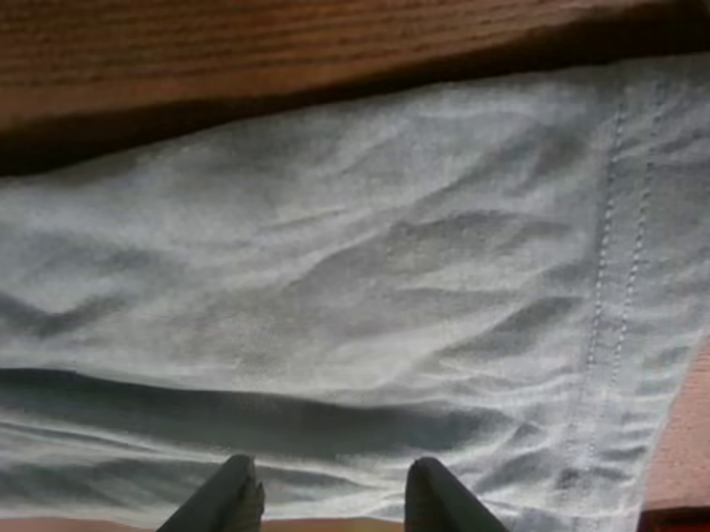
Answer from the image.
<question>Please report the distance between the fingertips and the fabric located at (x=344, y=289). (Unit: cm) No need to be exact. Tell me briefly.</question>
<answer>6 cm away.</answer>
